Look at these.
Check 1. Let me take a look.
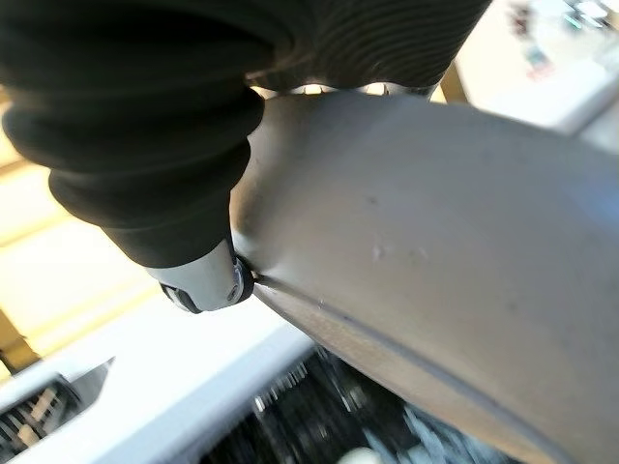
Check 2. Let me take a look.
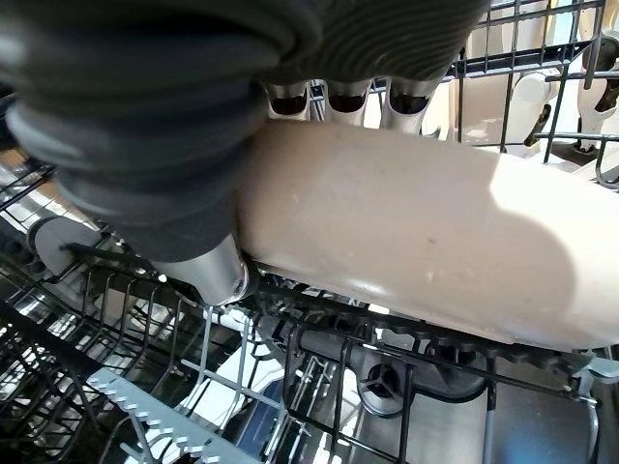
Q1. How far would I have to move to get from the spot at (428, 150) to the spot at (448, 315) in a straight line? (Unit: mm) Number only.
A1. 54

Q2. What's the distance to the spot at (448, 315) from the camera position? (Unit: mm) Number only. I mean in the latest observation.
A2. 102

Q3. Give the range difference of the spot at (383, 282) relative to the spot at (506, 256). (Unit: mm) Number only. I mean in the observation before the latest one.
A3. 23

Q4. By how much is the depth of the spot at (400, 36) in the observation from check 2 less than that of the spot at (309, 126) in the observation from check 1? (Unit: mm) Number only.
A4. 27

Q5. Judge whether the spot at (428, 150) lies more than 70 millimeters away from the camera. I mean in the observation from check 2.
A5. yes

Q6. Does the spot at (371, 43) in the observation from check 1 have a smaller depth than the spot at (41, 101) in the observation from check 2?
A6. no

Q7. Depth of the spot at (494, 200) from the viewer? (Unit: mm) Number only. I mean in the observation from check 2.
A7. 87

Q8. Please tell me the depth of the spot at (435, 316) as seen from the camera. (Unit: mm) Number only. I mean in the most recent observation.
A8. 106

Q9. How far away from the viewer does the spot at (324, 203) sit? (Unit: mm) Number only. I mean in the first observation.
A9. 109

